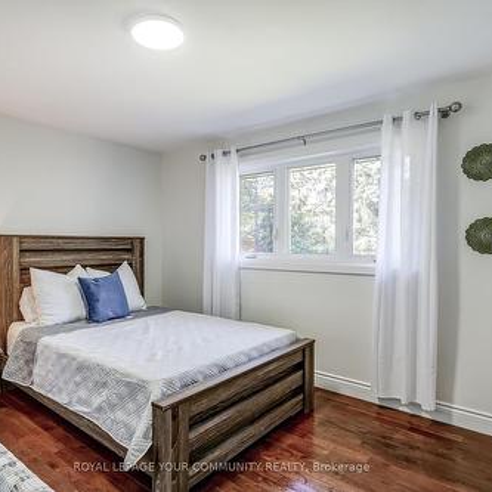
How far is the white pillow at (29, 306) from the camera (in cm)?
315.0
